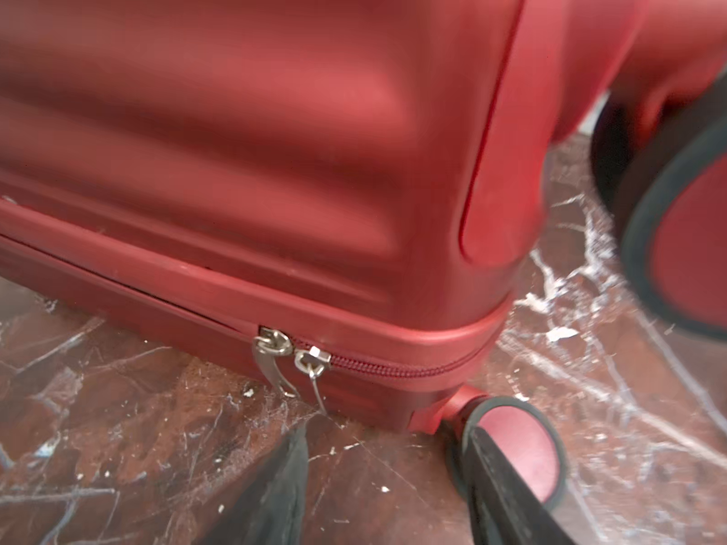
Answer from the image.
<question>distance camera pixel (108, 265)
No need to be exact.</question>
<answer>5 inches</answer>
<question>Give me the direct distance from the zippers near (399, 372) to pixel (297, 111). No need to be exact.</question>
<answer>3 inches</answer>
<question>Work out how far the zippers near (399, 372) is from the camera's viewpoint. No need to be exact.</question>
<answer>4 inches</answer>
